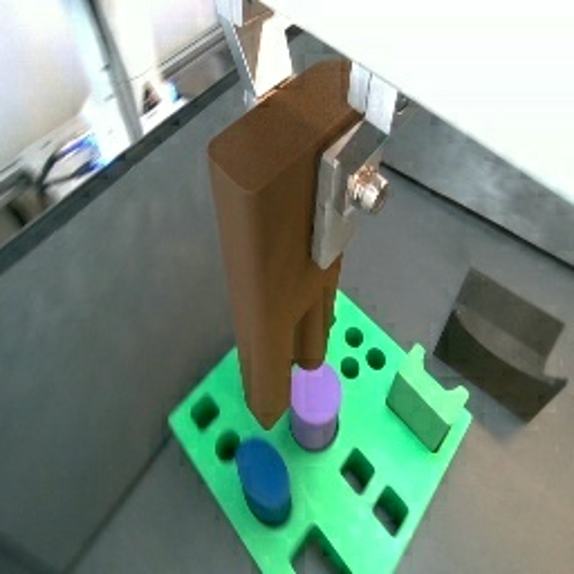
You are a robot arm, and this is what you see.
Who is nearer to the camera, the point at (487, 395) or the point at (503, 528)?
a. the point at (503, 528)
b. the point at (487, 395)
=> a.
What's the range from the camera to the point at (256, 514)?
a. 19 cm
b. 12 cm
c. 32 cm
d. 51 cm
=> c.
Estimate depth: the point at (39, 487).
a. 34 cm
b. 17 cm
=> a.
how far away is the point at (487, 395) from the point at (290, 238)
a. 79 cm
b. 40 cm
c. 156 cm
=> b.
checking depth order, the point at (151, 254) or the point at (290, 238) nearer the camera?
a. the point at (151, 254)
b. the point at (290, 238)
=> b.
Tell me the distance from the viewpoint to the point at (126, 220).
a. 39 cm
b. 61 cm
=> a.
